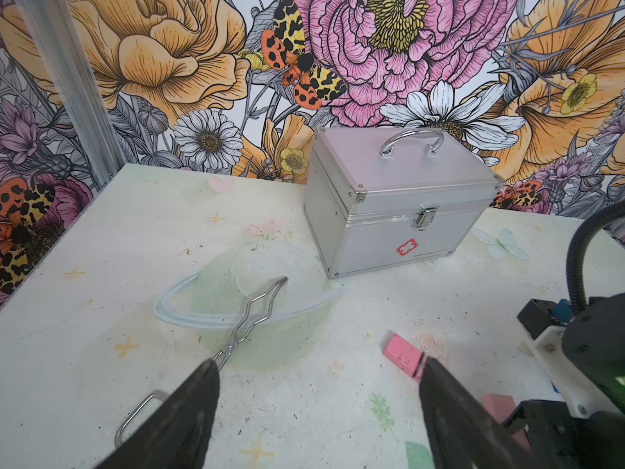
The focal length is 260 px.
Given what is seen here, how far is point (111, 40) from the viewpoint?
41.2 centimetres

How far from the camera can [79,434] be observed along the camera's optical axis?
0.262 meters

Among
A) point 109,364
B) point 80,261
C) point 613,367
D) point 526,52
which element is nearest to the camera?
point 613,367

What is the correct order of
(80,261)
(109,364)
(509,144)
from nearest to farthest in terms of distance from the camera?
1. (109,364)
2. (80,261)
3. (509,144)

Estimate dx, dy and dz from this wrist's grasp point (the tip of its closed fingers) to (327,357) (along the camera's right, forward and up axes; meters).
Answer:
(0.016, 0.242, -0.097)

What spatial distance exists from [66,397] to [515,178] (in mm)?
821

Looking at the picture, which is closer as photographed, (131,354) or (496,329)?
(131,354)

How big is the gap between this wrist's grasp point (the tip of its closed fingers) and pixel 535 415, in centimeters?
22.4

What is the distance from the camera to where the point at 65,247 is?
15.42 inches

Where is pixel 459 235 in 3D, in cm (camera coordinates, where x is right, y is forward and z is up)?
(25.2, 44.3, -0.1)

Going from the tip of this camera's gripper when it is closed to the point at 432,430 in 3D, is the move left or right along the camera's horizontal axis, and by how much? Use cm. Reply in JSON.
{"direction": "right", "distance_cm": 3.8}

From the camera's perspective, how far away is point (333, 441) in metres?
0.283

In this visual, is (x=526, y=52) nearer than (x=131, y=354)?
No

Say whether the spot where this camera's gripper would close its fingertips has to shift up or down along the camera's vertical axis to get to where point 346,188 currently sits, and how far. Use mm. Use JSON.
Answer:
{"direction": "up", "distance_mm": 102}

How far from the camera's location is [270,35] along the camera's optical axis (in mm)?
404

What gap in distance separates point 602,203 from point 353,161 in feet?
2.403

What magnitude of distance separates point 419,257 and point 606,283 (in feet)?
1.293

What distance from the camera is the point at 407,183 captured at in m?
0.330

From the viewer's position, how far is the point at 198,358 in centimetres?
31.9

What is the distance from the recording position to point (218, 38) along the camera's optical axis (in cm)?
40.8

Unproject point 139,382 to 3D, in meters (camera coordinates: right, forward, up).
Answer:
(-0.186, 0.296, -0.148)

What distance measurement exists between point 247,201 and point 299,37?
0.273 metres

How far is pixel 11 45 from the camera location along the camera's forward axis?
1.134 feet

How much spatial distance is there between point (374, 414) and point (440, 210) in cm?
26.0

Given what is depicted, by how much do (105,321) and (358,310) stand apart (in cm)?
32.4

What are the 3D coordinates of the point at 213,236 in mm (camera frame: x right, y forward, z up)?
(-163, 442, -2)
